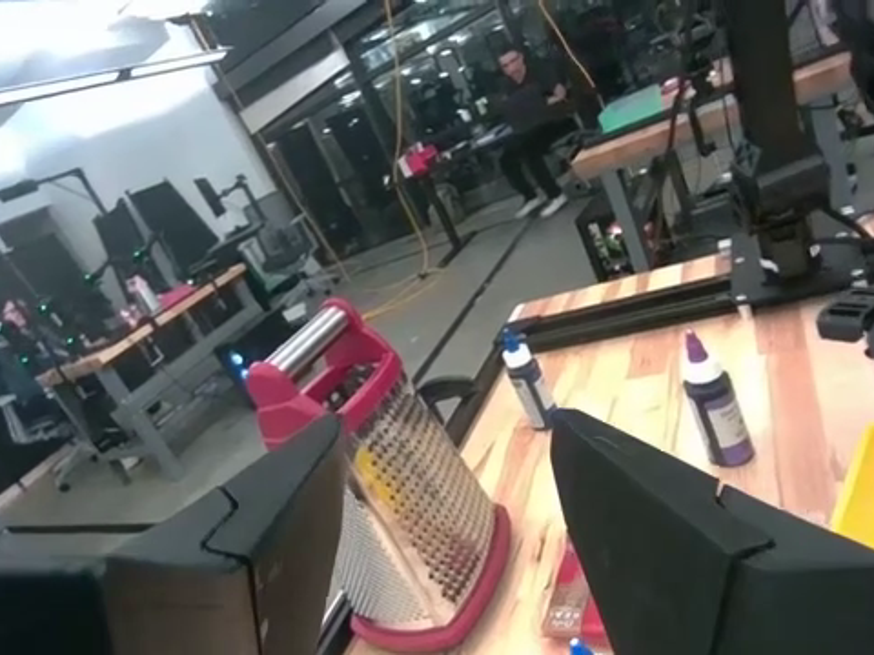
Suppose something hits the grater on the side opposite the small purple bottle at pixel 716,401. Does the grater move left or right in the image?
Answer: right
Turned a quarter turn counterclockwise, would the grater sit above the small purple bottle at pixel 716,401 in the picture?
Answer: no
